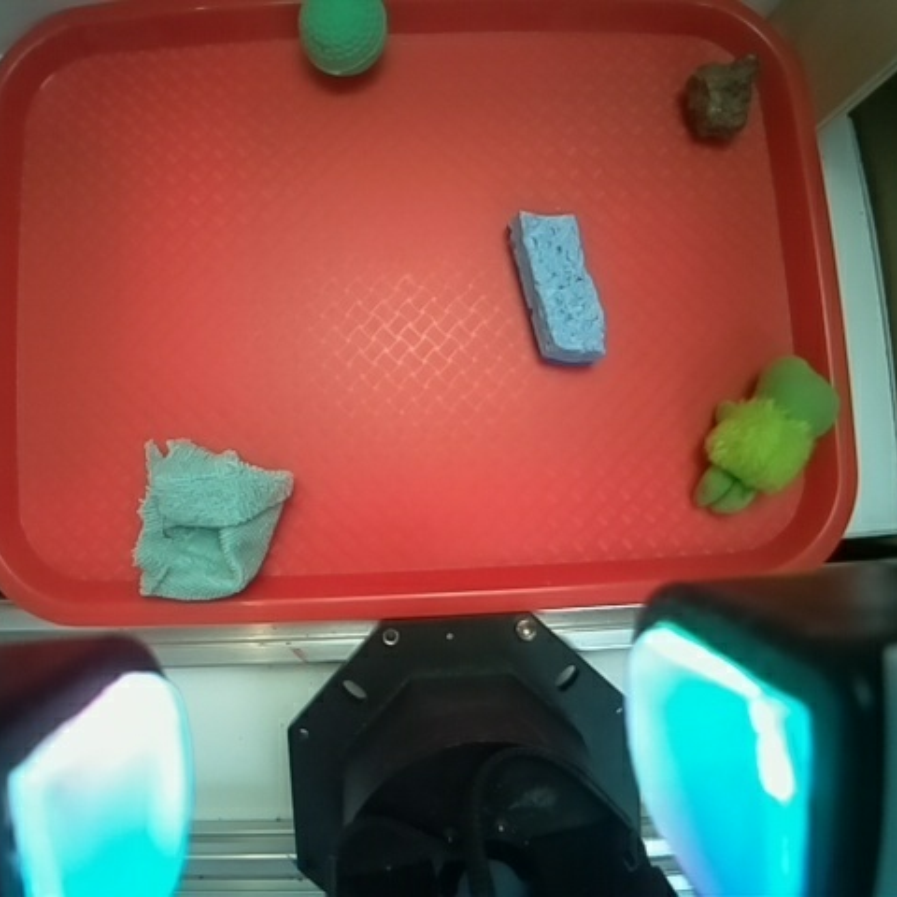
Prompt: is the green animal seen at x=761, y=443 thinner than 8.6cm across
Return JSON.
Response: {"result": true}

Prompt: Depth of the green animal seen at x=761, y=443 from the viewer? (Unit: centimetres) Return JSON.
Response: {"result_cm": 26.6}

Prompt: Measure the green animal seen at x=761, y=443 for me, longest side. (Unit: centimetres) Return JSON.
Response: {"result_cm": 7.8}

